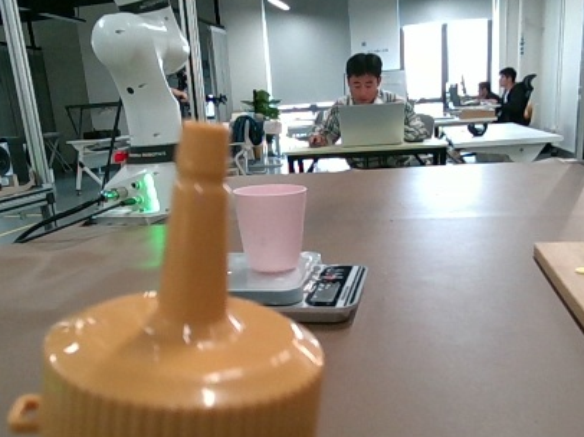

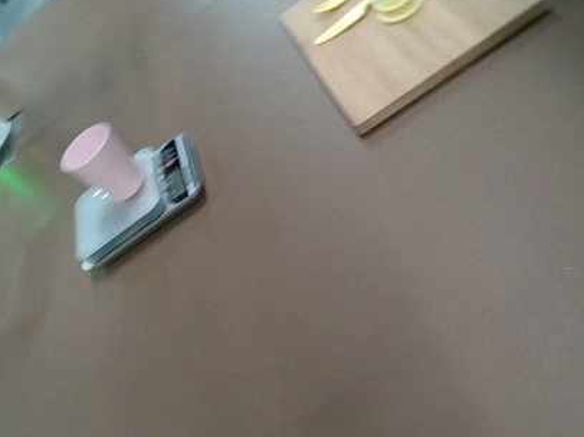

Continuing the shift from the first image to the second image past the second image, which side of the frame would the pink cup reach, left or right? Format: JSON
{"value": "left"}
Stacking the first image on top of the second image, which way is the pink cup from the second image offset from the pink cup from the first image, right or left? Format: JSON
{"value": "left"}
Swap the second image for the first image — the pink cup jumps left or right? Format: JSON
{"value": "right"}
